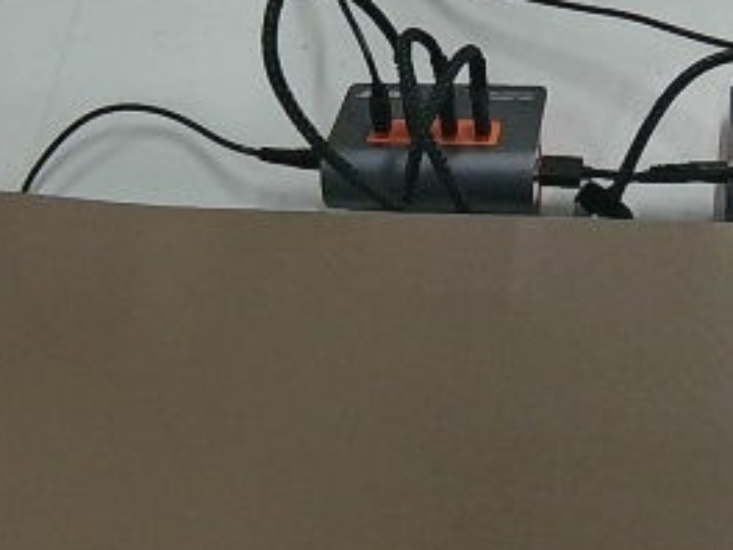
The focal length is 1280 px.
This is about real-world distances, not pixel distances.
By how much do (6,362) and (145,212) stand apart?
0.071 m

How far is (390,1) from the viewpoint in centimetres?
63.4

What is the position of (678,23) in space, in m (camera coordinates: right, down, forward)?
(0.149, -0.120, 0.595)

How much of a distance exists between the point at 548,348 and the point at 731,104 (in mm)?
184

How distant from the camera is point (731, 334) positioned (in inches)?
16.39

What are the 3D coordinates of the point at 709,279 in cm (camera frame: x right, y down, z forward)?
(11.6, 0.2, 42.6)

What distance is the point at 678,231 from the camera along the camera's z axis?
1.429 ft

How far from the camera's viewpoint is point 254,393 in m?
0.444

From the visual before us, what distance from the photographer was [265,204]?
0.600 meters

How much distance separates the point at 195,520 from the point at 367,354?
0.254ft

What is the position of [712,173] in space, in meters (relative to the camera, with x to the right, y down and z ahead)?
(0.144, -0.042, 0.521)

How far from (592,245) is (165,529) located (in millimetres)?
171

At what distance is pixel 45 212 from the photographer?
48.6cm

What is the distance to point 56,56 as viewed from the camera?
662 millimetres

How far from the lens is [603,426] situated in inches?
16.25

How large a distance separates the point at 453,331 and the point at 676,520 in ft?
0.318

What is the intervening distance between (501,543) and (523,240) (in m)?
0.105

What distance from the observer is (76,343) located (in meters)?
0.465
